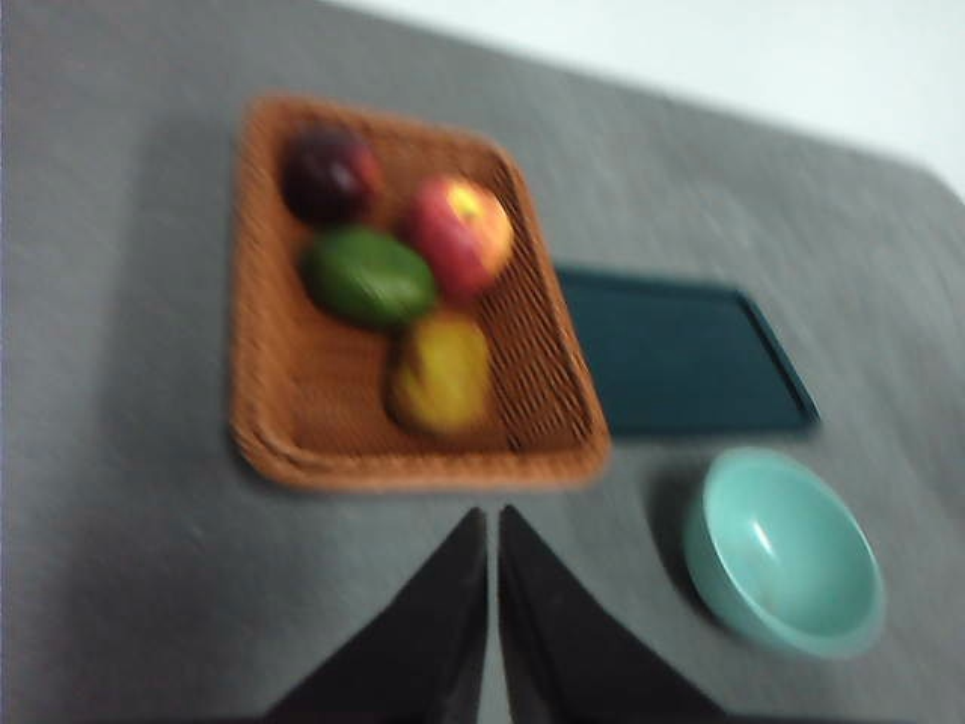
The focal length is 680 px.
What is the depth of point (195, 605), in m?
0.309
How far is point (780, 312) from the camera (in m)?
0.650
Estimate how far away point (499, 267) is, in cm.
47.8
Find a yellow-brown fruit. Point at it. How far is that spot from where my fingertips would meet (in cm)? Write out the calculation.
Where the fingertips would meet: at (499, 527), depth ≈ 12.3 cm
Yellow-brown fruit: at (442, 371), depth ≈ 36.7 cm
Forward = object depth - fingertip depth = 36.7 - 12.3 = 24.4 cm
Right of the fingertips ≈ -2.9 cm
Down from the fingertips ≈ -2.5 cm
Total distance = √(forward² + right² + down²) = √(24.4² + (-2.9)² + (-2.5)²) = 24.7 cm
